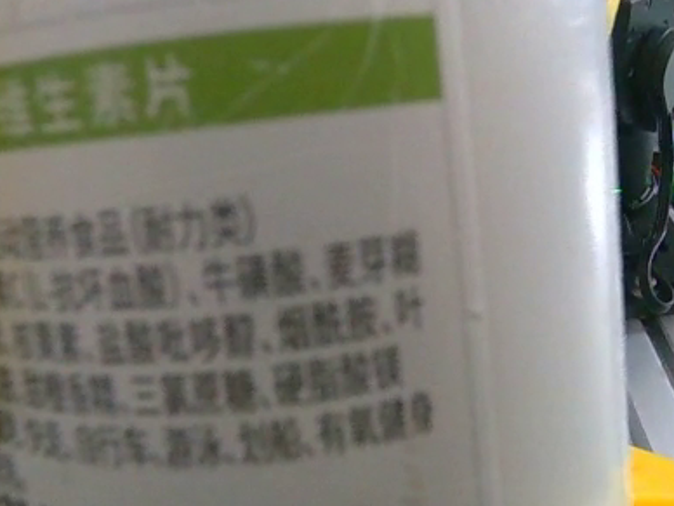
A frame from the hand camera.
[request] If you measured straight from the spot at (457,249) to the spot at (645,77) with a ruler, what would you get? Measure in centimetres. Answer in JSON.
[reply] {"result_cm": 33.4}
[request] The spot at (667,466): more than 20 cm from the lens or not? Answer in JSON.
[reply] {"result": false}
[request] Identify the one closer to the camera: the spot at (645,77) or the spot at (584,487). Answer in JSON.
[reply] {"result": "spot at (584,487)"}
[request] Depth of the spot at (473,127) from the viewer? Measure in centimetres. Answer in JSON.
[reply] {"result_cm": 4.5}
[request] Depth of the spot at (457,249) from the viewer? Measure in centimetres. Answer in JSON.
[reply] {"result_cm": 4.5}
